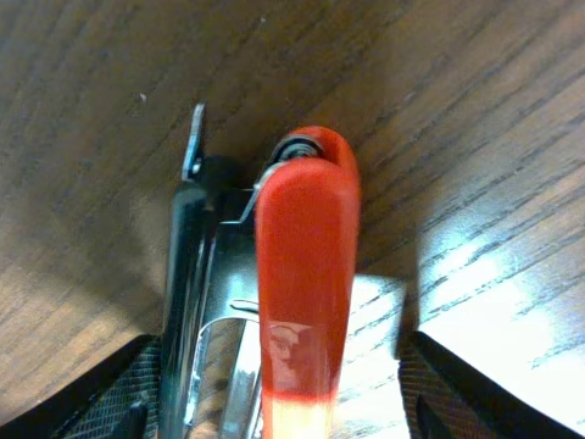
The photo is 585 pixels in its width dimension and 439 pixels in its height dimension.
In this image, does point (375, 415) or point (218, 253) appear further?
point (375, 415)

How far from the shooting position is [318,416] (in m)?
0.07

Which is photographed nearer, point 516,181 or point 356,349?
point 516,181

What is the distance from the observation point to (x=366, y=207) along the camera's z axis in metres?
0.08

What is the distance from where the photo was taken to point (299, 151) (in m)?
0.07

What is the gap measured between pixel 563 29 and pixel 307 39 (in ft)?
0.14

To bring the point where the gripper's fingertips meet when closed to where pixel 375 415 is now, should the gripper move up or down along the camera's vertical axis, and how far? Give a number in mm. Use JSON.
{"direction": "down", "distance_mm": 20}

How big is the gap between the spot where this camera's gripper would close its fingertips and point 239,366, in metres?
0.01

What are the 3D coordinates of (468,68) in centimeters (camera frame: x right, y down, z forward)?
(3.1, -2.6, 7.0)

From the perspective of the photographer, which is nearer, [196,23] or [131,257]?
[196,23]

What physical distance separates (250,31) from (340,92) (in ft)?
0.06

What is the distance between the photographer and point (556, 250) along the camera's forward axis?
0.09 meters

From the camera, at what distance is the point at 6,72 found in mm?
75

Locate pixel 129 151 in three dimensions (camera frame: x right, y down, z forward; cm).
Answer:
(-3.4, -1.4, 8.0)

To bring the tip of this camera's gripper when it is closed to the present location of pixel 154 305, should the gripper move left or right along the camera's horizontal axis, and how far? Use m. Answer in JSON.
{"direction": "left", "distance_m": 0.032}

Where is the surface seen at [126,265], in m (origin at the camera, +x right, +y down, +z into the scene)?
(-0.040, 0.011, 0.093)

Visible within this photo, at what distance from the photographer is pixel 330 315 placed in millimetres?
67

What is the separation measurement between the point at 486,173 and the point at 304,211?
0.04 metres

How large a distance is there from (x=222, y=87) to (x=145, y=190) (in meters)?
0.03

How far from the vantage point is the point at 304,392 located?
7.3 centimetres

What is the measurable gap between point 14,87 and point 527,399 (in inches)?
5.53

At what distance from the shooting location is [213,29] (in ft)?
0.23

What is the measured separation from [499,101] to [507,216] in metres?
0.02

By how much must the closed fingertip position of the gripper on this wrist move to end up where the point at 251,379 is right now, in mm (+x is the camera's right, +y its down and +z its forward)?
(-7, 6, 4)

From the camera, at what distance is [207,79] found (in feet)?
0.24
